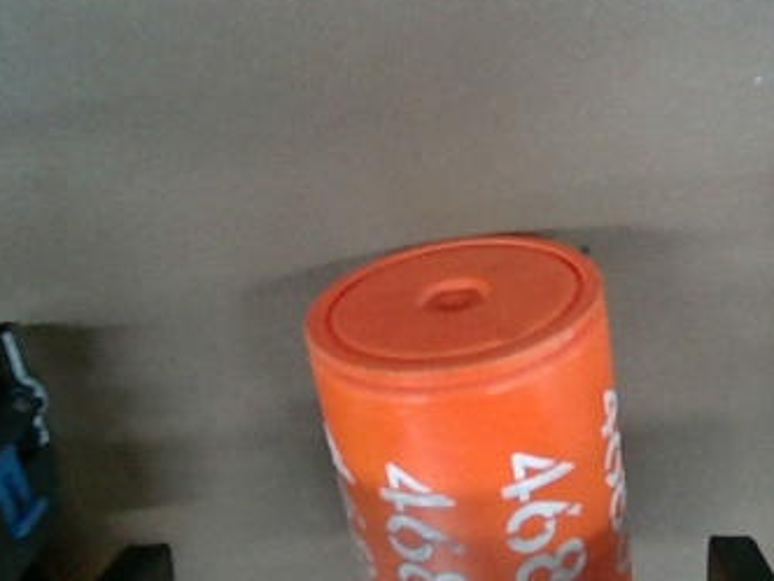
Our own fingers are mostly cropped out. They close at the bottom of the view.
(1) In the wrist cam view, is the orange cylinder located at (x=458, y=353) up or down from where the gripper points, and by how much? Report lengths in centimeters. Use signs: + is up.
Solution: 4.7
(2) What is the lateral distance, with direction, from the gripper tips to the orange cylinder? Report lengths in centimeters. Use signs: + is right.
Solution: 0.4
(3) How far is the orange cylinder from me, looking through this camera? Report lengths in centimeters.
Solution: 12.4
